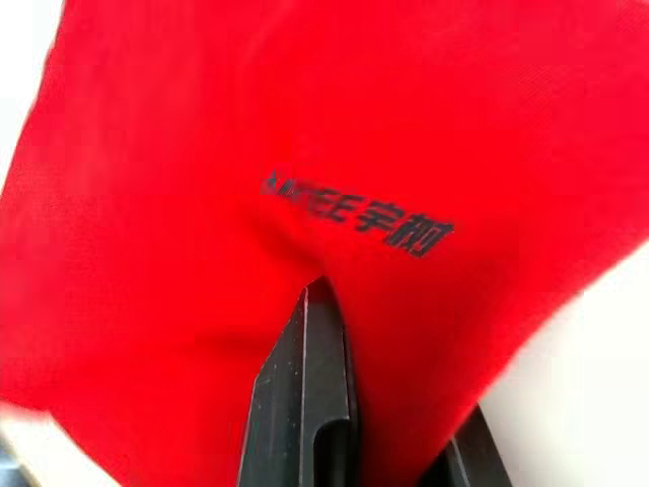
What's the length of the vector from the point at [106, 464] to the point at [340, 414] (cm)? ~8.4 centimetres
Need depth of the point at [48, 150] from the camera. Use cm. 16.3 centimetres from the camera.
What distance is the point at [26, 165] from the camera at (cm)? Estimated at 16.5 centimetres.
